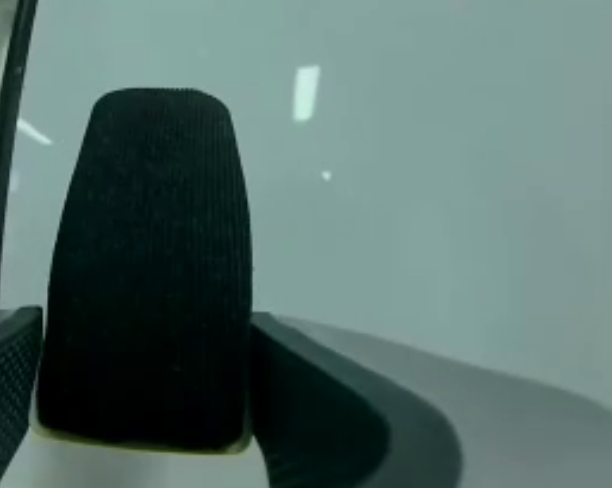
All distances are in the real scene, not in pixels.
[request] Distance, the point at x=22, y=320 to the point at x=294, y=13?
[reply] Around 209 mm.
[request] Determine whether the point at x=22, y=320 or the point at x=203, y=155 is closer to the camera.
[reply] The point at x=22, y=320.
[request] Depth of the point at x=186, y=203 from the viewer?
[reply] Around 100 mm.
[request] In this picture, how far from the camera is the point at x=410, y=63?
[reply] Around 198 mm.
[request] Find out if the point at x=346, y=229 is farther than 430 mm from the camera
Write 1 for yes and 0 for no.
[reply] 0
